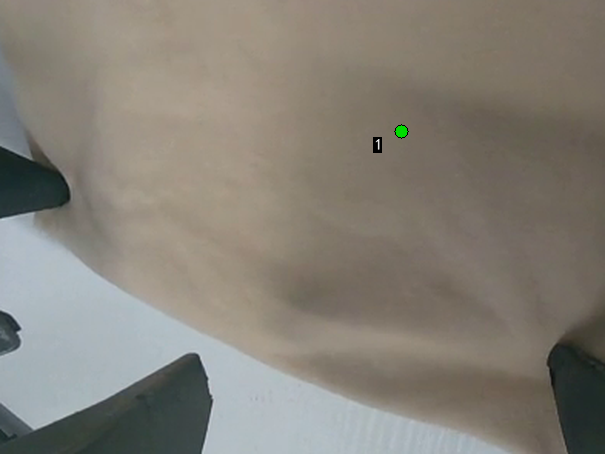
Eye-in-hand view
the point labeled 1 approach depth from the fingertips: 2.0 inches
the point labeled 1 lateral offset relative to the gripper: 0.2 inches right
